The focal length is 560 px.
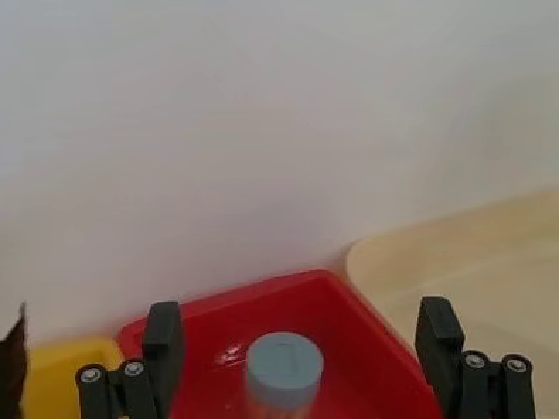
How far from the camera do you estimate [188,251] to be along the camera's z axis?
16.34 inches

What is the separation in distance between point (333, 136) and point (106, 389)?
32.8cm

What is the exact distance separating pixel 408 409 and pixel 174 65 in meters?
0.297

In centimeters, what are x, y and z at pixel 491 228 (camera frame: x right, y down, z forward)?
(23.5, 2.1, 61.1)

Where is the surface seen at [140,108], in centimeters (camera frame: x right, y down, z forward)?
(-8.4, -6.1, 34.5)

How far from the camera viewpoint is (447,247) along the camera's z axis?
23.07 inches

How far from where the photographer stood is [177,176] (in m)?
0.381

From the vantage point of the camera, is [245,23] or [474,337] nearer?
[245,23]

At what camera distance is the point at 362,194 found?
493 mm

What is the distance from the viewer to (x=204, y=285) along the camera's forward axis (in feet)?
1.441

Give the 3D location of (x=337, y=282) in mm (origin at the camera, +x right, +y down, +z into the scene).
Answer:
(51, 64, 487)

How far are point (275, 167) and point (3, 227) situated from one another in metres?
0.190

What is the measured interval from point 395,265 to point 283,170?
18.5 cm

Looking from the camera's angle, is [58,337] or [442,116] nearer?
[58,337]

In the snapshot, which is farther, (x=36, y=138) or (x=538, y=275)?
(x=538, y=275)

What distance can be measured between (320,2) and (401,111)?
0.128m

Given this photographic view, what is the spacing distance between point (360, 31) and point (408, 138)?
0.379ft

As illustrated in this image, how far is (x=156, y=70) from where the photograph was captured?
0.340 metres

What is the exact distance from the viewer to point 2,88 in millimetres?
297

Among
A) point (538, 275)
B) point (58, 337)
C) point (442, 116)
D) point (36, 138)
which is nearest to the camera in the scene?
point (36, 138)

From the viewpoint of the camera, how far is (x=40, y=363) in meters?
0.371

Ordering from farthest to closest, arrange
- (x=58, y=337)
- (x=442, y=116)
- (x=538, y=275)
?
(x=538, y=275)
(x=442, y=116)
(x=58, y=337)

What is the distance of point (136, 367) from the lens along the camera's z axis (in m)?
0.151
